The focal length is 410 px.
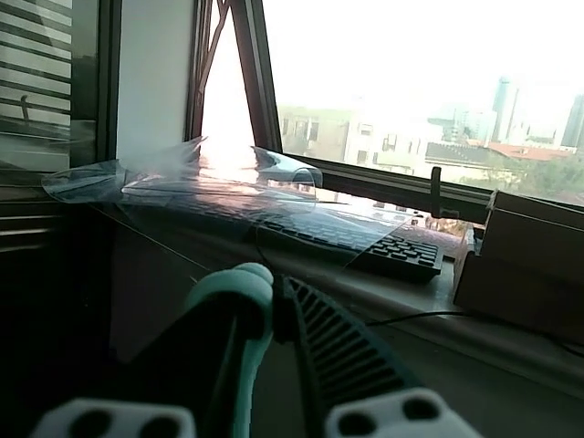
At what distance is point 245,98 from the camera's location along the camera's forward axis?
0.870m

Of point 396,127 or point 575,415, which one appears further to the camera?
point 396,127

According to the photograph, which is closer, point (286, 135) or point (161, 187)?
point (161, 187)

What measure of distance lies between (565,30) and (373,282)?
0.540 metres

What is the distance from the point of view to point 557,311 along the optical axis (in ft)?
1.189

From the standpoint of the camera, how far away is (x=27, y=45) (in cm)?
51.1

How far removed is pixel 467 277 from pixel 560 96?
1.558 ft

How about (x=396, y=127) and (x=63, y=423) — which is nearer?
(x=63, y=423)

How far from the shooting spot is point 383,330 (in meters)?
0.405

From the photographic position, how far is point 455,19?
0.711 m

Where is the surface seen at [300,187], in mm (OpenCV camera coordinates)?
(18, -41, 667)

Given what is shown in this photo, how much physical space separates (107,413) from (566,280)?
1.279ft

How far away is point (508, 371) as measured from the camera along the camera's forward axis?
36.1cm

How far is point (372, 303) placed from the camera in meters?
0.406

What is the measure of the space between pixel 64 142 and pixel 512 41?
27.86 inches

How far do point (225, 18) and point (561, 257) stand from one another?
0.616 metres

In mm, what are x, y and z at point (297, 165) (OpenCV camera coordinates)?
(13, -75, 654)

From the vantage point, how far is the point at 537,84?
2.238 feet

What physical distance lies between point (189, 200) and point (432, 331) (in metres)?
0.312

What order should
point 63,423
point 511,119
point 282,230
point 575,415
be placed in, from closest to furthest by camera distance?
1. point 63,423
2. point 575,415
3. point 282,230
4. point 511,119

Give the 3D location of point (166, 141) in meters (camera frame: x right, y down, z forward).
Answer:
(-0.201, -0.116, 0.678)

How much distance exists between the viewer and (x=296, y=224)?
502mm

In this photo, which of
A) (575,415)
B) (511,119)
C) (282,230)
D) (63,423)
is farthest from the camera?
(511,119)
